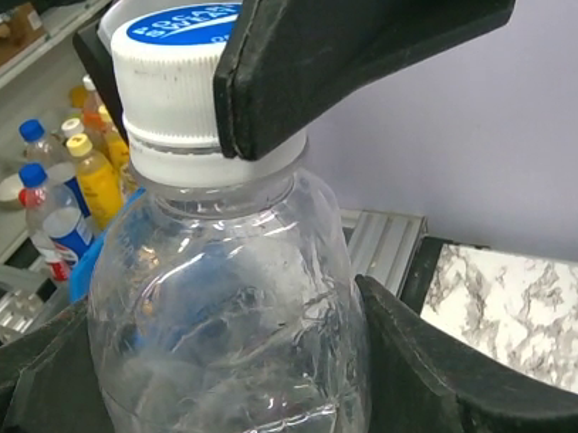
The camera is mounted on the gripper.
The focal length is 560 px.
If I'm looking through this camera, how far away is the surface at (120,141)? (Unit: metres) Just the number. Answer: 0.802
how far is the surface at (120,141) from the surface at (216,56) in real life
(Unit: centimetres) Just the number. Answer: 76.7
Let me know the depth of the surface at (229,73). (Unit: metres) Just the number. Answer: 0.068
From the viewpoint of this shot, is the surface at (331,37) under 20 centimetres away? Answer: Yes
